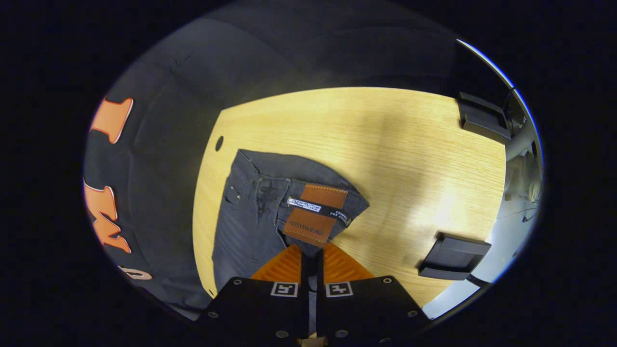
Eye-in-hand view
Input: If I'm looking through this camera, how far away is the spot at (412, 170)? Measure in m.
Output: That's 0.150 meters.
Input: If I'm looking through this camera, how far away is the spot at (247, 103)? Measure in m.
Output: That's 0.381 meters.
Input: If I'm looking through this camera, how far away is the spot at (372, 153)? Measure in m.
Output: That's 0.180 meters.
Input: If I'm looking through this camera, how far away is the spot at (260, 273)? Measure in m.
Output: That's 0.083 meters.
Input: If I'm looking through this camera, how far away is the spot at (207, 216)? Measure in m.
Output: That's 0.402 meters.
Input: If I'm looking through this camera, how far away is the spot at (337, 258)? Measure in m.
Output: That's 0.104 meters.
